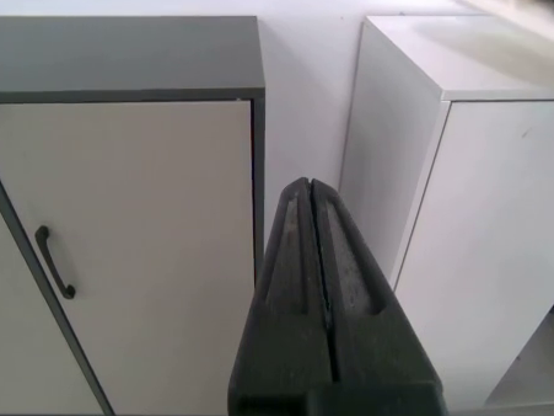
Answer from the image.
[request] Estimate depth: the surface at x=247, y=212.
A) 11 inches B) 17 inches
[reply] B
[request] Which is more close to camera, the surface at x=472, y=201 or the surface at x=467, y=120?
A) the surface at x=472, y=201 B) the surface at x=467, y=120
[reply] B
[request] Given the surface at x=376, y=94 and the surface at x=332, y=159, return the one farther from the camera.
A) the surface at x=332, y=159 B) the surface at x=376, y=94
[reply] A
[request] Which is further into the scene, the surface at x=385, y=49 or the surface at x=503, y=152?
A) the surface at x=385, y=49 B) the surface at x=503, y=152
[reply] A
